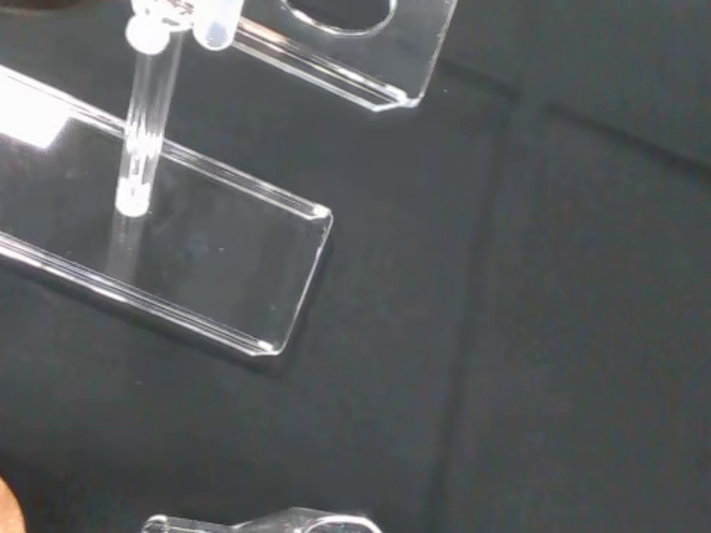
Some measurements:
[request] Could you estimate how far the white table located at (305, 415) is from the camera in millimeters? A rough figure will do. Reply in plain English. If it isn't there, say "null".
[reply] null
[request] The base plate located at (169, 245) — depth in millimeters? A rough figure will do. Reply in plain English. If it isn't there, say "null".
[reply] 457 mm.
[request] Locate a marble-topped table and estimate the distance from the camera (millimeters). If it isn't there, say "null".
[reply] null
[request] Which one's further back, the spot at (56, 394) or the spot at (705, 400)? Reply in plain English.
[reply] The spot at (705, 400) is more distant.
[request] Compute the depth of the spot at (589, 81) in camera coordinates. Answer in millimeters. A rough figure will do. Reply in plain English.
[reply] Looks like 628 mm.
